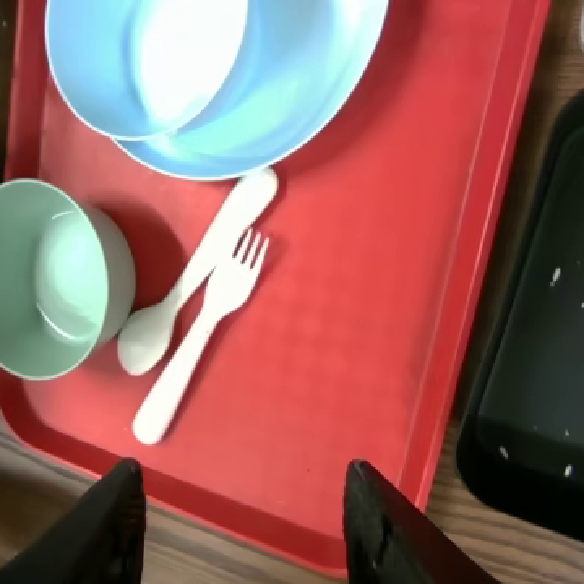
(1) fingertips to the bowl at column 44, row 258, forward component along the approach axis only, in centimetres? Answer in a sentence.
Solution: The along-axis distance from the fingertips to the bowl at column 44, row 258 works out to 26.3 centimetres.
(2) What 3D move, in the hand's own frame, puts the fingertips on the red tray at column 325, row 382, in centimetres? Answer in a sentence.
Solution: Move the gripper 4.4 centimetres right, 9.6 centimetres down and 17.3 centimetres forward.
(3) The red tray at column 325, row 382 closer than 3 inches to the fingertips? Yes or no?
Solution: No.
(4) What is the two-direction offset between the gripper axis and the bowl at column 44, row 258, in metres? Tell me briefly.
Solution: You'd move 0.138 metres left and 0.058 metres down.
